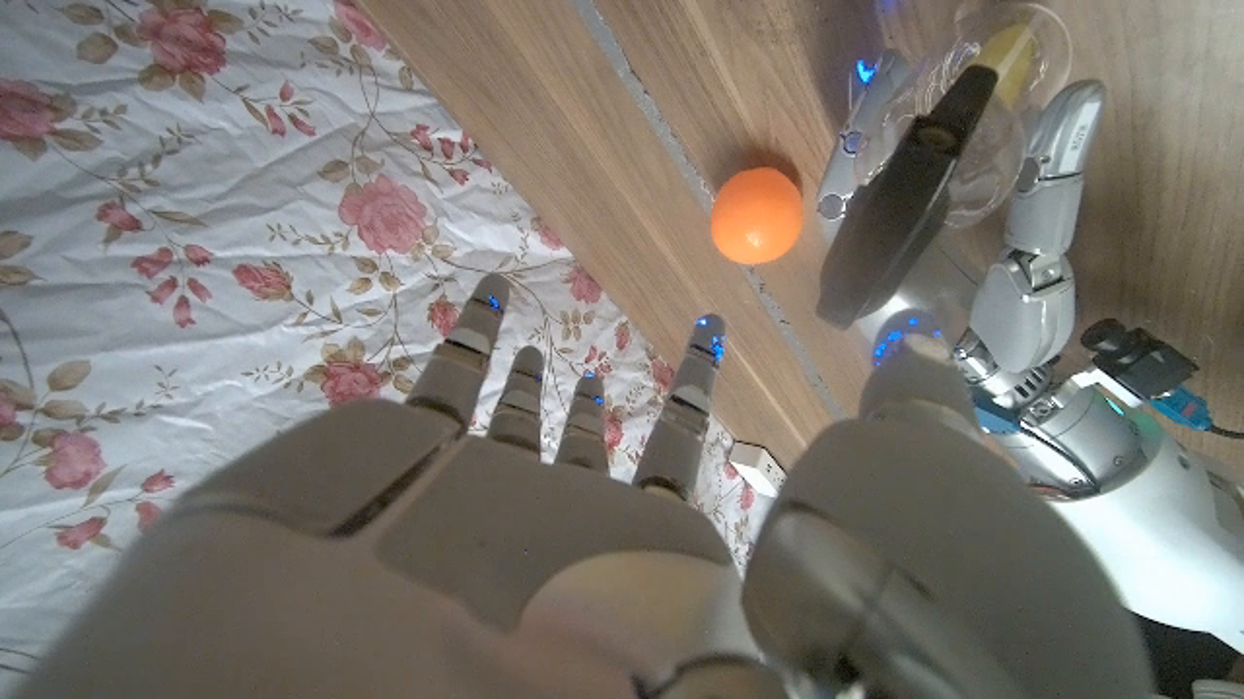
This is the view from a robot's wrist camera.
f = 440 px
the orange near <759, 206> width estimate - 6.9 cm.
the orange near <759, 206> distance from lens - 34.0 cm.
